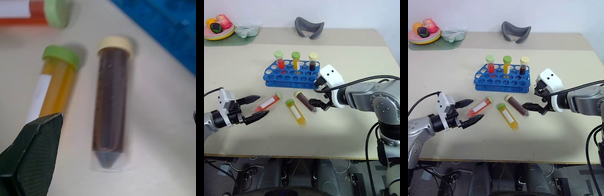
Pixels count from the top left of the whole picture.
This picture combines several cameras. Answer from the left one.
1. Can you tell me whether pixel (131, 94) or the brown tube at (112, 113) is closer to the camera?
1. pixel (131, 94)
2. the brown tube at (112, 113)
2.
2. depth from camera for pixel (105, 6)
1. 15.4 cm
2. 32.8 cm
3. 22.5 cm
3.
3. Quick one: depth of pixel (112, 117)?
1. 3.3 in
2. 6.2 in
2.
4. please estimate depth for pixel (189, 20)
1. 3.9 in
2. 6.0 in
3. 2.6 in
2.
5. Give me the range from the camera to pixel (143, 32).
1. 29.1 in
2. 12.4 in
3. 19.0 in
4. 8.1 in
4.
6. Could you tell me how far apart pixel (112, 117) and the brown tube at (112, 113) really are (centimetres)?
0.3 cm
